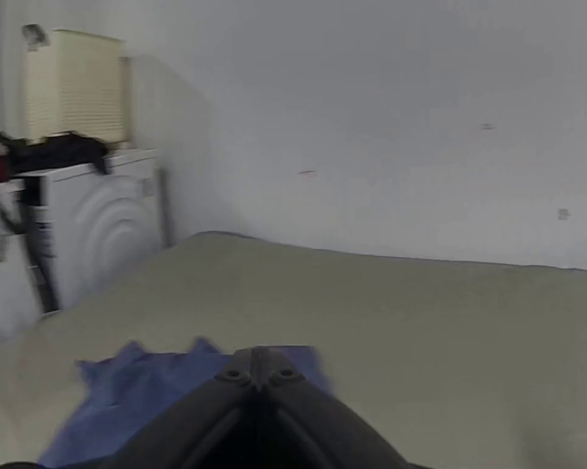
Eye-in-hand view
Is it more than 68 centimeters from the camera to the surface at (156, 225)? Yes
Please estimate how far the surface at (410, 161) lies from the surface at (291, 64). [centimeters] It comes to 54.9 centimeters.
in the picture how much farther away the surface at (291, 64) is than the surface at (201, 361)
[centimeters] About 56.8 centimeters.
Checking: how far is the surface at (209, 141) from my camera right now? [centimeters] It's roughly 133.3 centimeters from the lens.
